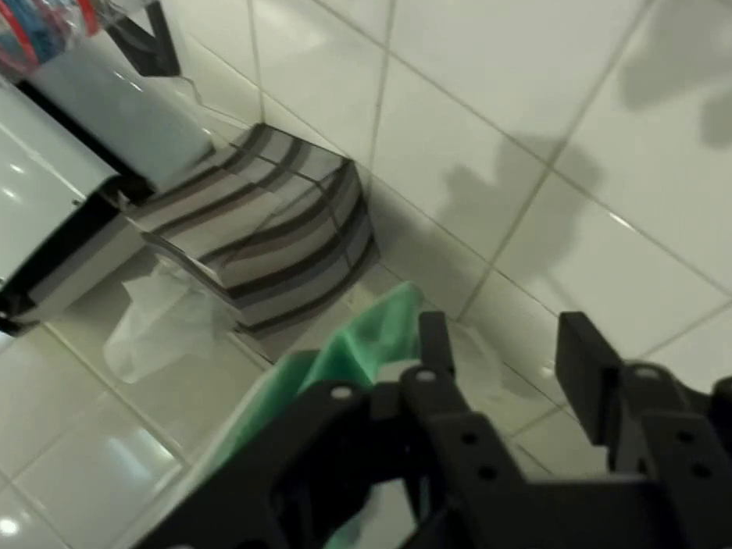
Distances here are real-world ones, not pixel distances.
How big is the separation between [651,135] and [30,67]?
307 millimetres

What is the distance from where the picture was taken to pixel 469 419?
10.1 cm

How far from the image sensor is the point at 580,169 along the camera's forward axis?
28.4cm

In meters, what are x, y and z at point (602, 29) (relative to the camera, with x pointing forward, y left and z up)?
(0.226, -0.095, 0.099)

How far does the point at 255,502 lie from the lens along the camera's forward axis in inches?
3.53

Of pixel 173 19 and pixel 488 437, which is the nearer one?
pixel 488 437

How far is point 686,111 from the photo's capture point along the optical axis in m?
0.224

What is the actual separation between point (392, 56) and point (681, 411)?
0.886 feet

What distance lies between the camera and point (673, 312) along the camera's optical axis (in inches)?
12.09

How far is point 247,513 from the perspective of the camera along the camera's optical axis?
0.288ft

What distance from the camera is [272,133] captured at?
47.1cm

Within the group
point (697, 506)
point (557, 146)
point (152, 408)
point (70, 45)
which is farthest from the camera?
point (152, 408)

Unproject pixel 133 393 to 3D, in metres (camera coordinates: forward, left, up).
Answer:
(0.586, 0.231, -0.119)

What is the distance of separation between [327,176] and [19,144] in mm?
317

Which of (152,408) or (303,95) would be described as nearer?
(303,95)

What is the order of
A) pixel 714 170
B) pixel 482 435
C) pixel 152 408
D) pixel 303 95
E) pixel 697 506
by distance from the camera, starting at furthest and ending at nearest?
1. pixel 152 408
2. pixel 303 95
3. pixel 714 170
4. pixel 482 435
5. pixel 697 506

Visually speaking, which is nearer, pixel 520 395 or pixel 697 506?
pixel 697 506

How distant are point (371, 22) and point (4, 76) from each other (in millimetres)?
192

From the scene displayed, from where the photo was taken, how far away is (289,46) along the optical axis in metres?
0.387

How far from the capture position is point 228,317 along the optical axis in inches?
16.62

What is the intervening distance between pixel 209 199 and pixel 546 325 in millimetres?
262

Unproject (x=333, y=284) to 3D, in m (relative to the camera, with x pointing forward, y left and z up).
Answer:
(0.467, 0.025, -0.008)

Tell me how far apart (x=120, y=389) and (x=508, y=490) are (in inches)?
22.71
